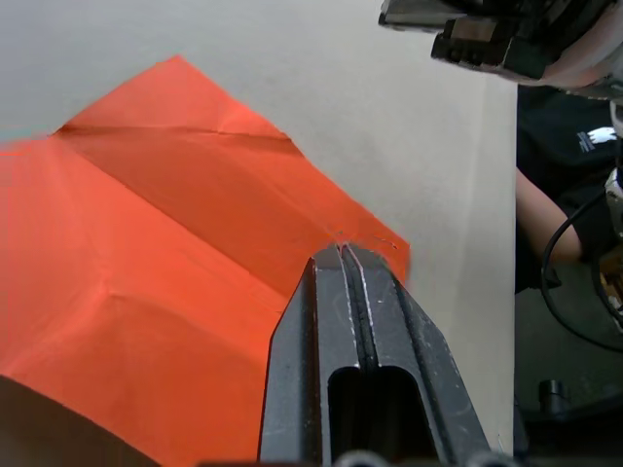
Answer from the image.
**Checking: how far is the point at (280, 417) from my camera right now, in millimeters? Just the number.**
55

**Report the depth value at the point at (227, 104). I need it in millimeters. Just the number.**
183

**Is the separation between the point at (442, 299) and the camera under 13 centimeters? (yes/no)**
No.

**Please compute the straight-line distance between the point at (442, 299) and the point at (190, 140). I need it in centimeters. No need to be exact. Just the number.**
15

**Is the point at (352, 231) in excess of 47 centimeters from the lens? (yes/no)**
No.

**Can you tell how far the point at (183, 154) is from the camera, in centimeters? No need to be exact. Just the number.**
16

